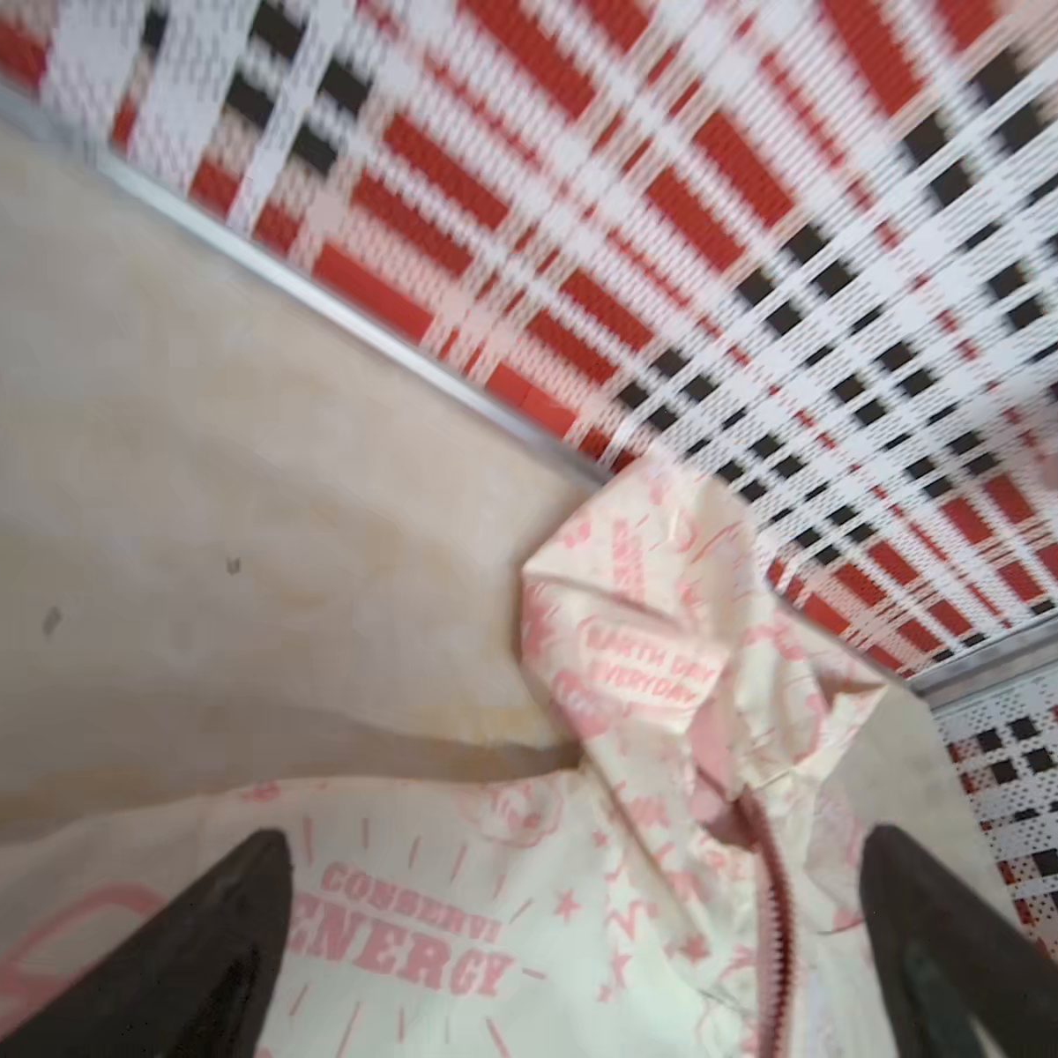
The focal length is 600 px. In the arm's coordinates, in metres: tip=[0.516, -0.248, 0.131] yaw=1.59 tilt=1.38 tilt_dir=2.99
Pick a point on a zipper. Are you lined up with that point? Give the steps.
Zipper: pixel (781, 914)
Spot straight below the gripper: (334, 977)
Gap right in the picture ≈ 0.192 m
Gap up in the picture ≈ 0.049 m
Picture right, in the arm's axes = (cos(yaw), sin(yaw)) = (cos(1.59), sin(1.59)) = (-0.019, 1.000)
Picture up, in the arm's axes = (-sin(yaw), cos(yaw)) = (-1.000, -0.019)
Move = gap right × picture right + gap up × picture up = 0.192 × (-0.019, 1.000) + 0.049 × (-1.000, -0.019) = (-0.053, 0.191) m
Goal = tip + move = (0.516, -0.248) + (-0.053, 0.191) = (0.463, -0.057) m
Length of the move = √((-0.053)² + 0.191²) = 0.198 m
Lined up (within 0.02 m)? 0.198 ≥ 0.02, so no
